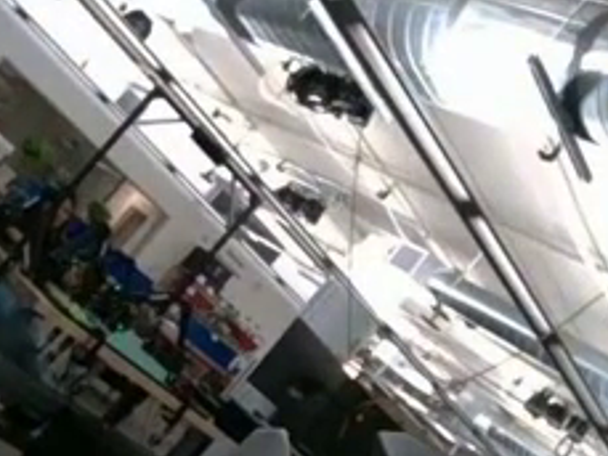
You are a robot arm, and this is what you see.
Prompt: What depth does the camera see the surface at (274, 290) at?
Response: Roughly 452.2 centimeters.

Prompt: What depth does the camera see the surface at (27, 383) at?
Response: Roughly 335.7 centimeters.

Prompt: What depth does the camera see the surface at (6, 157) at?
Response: Roughly 434.5 centimeters.

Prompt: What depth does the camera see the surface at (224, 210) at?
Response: Roughly 463.9 centimeters.

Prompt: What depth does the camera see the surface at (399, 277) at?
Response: Roughly 464.6 centimeters.

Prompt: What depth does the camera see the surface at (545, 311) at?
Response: Roughly 453.0 centimeters.

